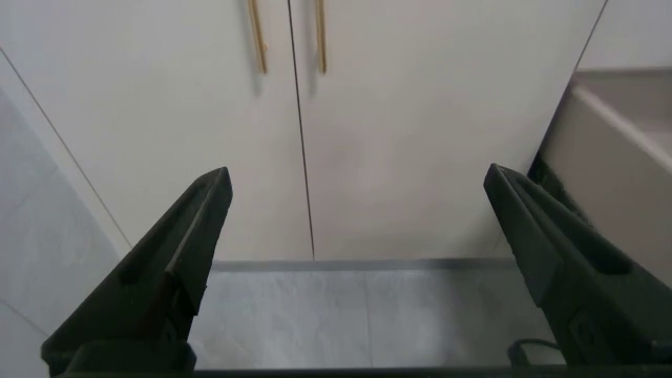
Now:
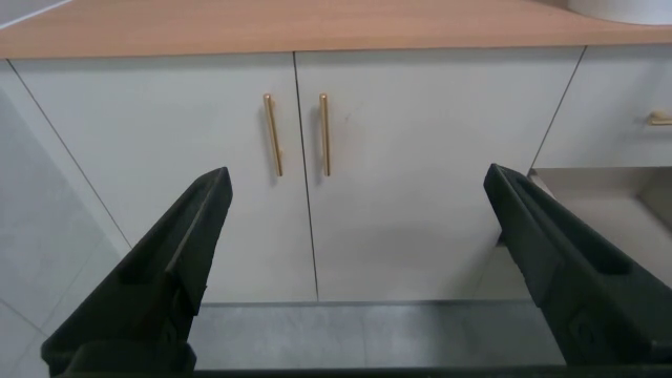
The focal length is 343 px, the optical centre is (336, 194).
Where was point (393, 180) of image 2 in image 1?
[403, 80]
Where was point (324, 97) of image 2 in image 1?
out of view
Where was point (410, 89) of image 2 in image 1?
out of view
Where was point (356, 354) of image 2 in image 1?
[358, 322]
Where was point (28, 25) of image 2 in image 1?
out of view
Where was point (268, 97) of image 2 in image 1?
out of view
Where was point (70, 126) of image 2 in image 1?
out of view
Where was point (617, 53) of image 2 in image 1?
out of view
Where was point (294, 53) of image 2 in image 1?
out of view
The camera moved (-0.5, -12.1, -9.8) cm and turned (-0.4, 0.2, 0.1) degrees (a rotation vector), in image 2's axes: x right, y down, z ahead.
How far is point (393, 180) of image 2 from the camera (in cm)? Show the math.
Match in image 1: (403, 80)
Lens distortion: small
Without the rotation = (403, 80) rotated by (0.4, -0.2, -0.1) degrees = (402, 77)
Parallax in y = 77 - 180 = -103 px
Pixels from centre = 77 - 194 = -117 px
Depth = (focal length × move down - pixels from centre × move ahead) / parallax = (343 × (-12.1) - (-117) × (-9.8)) / (-103) = (-4150.3 - 1146.6) / (-103) = -5296.9 / (-103) = 51.4 cm
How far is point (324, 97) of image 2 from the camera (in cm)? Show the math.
Match in image 1: out of view, so can't triangulate
Depth by eye ≈ 40.7 cm
